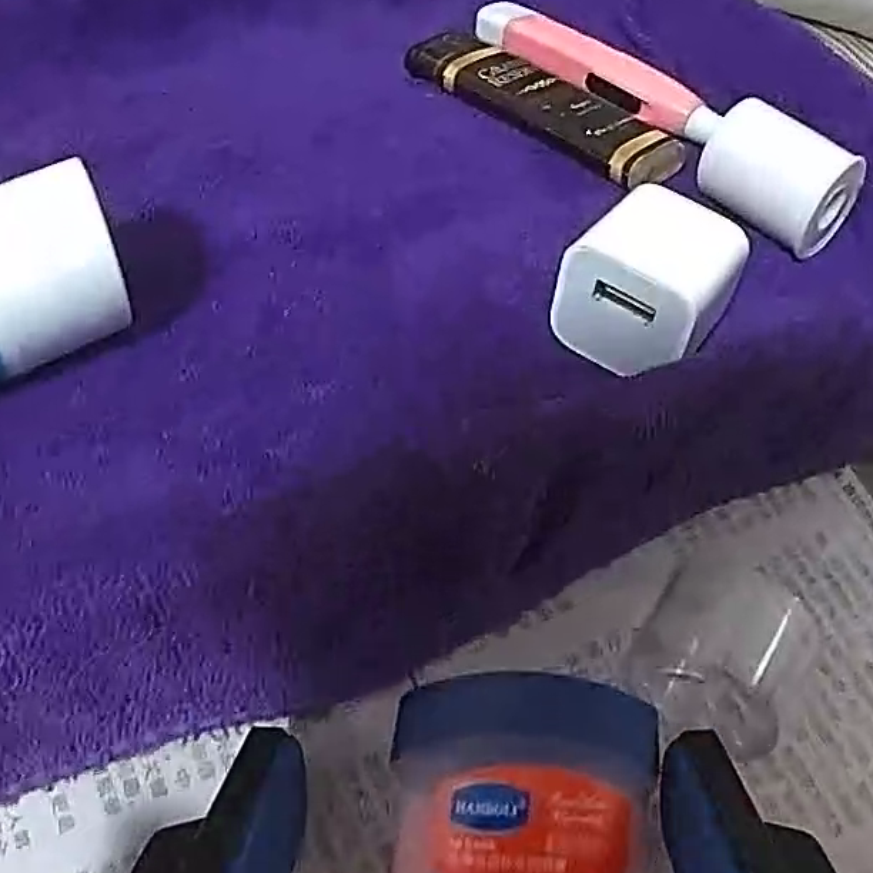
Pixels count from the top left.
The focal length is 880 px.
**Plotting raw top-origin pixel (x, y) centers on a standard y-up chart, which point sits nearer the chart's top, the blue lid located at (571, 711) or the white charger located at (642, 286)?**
The blue lid.

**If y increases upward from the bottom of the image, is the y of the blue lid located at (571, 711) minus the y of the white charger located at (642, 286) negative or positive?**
Negative.

